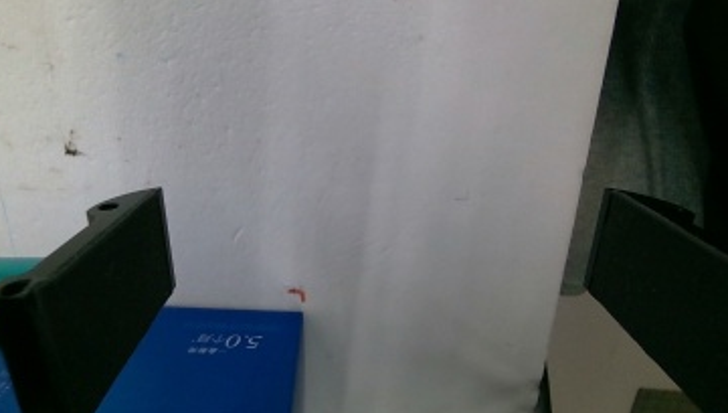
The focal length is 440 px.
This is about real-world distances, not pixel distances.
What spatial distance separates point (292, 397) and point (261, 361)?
0.085 feet

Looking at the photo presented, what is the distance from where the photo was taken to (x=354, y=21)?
198 mm

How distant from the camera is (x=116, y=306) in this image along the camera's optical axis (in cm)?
7.4

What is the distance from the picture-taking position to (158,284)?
9.0 centimetres

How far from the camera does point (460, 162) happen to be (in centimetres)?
22.2

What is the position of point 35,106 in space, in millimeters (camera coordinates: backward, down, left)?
(-199, -48, 158)

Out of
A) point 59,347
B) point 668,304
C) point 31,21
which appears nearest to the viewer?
point 59,347

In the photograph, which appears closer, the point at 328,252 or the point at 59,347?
the point at 59,347

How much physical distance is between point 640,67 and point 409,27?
7.46 inches

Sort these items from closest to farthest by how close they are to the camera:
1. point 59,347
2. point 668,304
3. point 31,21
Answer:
point 59,347
point 668,304
point 31,21

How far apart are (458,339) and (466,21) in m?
0.169

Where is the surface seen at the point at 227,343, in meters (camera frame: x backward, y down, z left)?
(-0.213, 0.067, 0.067)

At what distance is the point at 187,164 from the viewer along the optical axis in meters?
0.213

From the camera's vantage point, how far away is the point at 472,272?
242mm

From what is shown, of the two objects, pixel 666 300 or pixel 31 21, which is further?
pixel 31 21

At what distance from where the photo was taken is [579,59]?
0.210 m

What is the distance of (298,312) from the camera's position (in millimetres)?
242

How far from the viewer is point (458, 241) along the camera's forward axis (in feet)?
0.774

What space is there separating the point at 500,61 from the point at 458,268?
10.7 centimetres

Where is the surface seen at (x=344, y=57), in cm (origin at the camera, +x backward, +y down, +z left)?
(-20.2, -6.9, 0.9)

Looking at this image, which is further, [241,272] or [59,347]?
[241,272]

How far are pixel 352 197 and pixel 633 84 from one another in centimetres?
21.5

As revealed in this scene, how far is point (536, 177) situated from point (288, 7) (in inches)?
5.78
